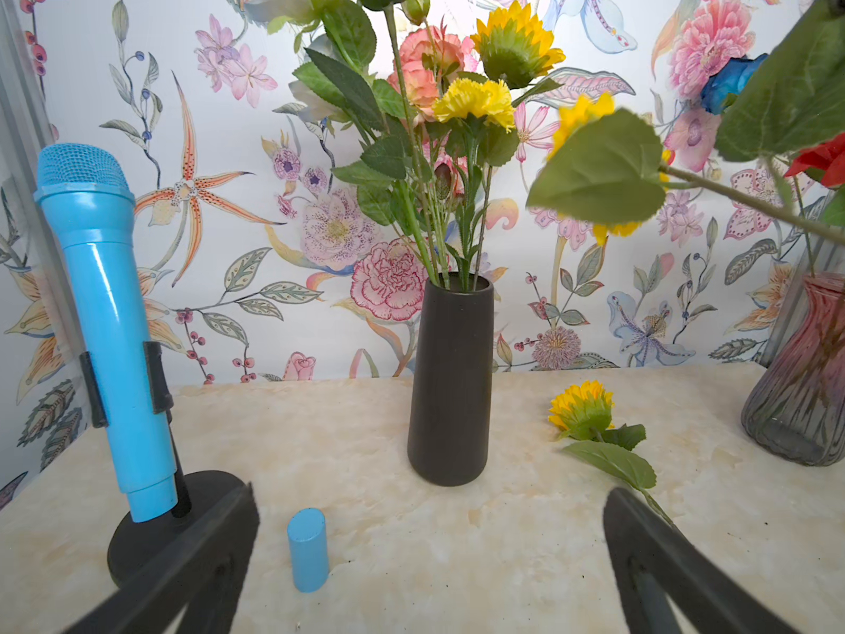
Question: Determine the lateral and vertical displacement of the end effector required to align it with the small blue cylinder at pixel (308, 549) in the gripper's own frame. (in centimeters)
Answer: The sideways and vertical offset from the gripper's axis to the small blue cylinder at pixel (308, 549) is 9.7 cm to the left and 19.7 cm down.

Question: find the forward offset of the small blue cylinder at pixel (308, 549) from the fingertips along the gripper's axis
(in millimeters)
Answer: Looks like 108 mm.

